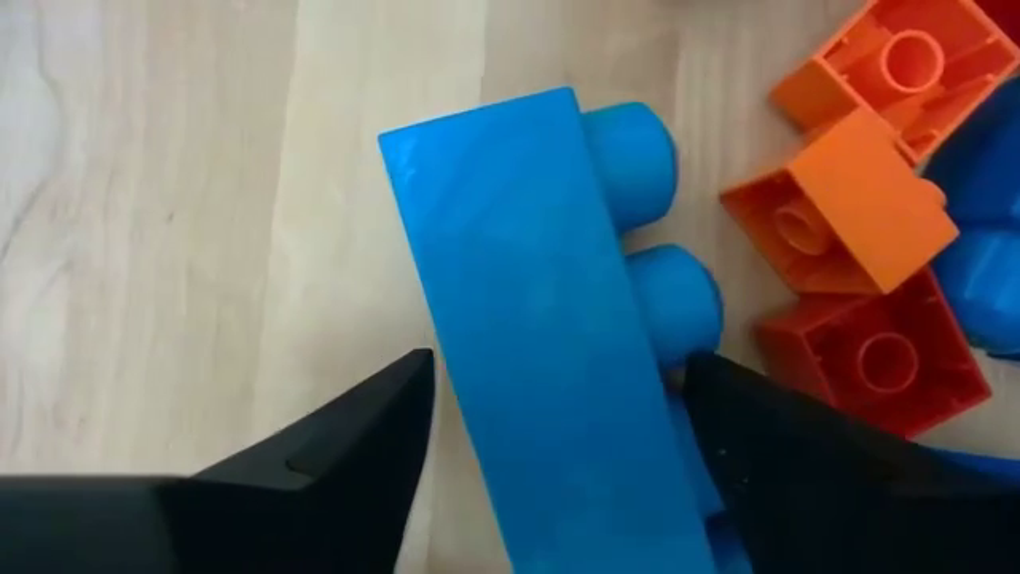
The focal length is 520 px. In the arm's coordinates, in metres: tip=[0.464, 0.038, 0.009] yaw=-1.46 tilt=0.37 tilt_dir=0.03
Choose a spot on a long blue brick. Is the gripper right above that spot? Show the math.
Long blue brick: at (526, 319)
Going straight down, the gripper lands at: (562, 382)
Offset right in the picture ≈ -0.009 m
Offset up in the picture ≈ 0.014 m
Picture right, in the arm's axes = (cos(yaw), sin(yaw)) = (cos(-1.46), sin(-1.46)) = (0.111, -0.994)
Picture up, in the arm's axes = (-sin(yaw), cos(yaw)) = (0.994, 0.111)
Move = offset right · picture right + offset up · picture up = -0.009 · (0.111, -0.994) + 0.014 · (0.994, 0.111) = (0.013, 0.010) m
Target = tip + move = (0.464, 0.038) + (0.013, 0.010) = (0.477, 0.048) m
Length of the move = √(0.013² + 0.010²) = 0.016 m
Lined up (within 0.02 m)? 0.016 < 0.02, so yes
